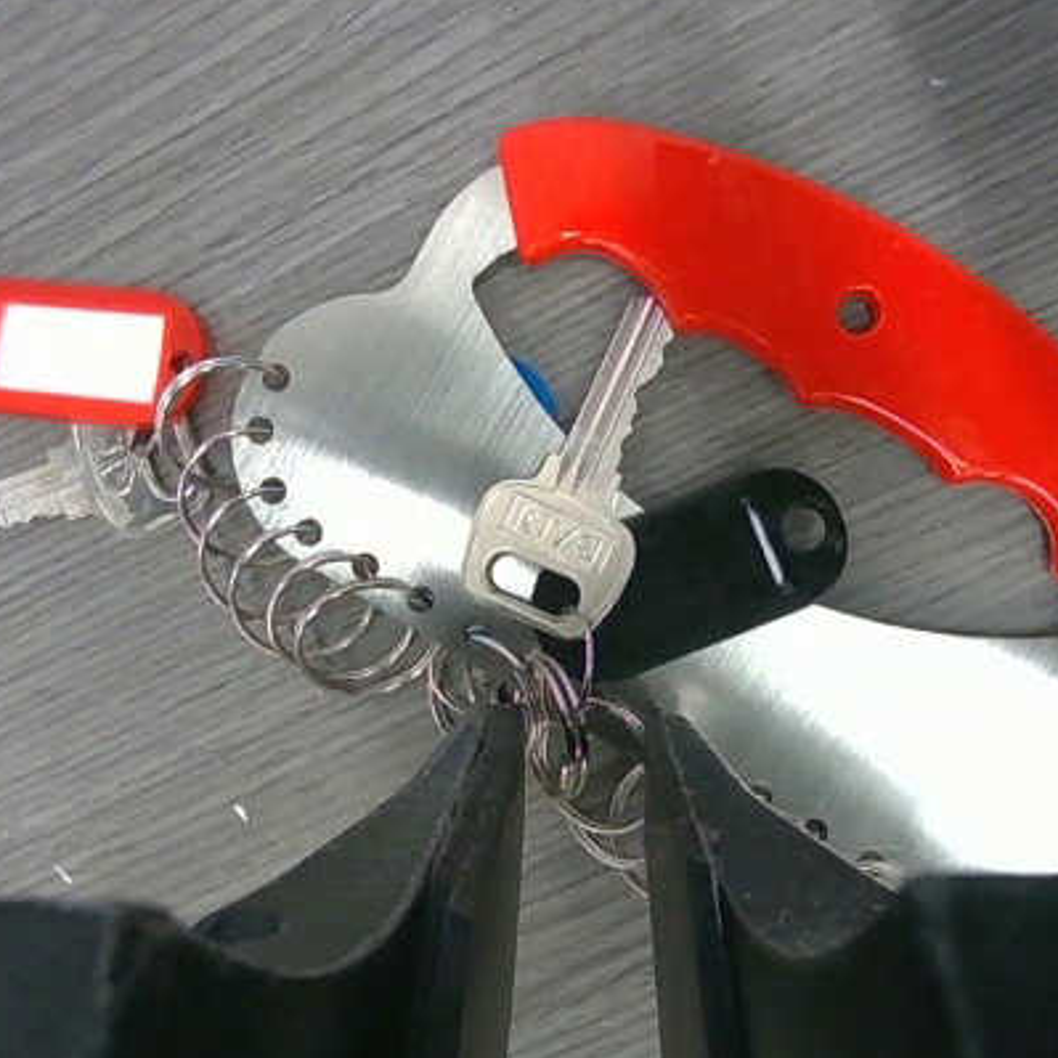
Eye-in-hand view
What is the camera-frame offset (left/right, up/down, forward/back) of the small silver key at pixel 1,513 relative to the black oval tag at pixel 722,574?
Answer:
Left by 0.119 m; up by 0.011 m; forward by 0.019 m.
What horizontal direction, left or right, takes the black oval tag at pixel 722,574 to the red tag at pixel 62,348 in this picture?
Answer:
Left.
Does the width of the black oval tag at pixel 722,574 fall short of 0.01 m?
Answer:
No.
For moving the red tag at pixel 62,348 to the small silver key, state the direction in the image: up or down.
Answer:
Down.
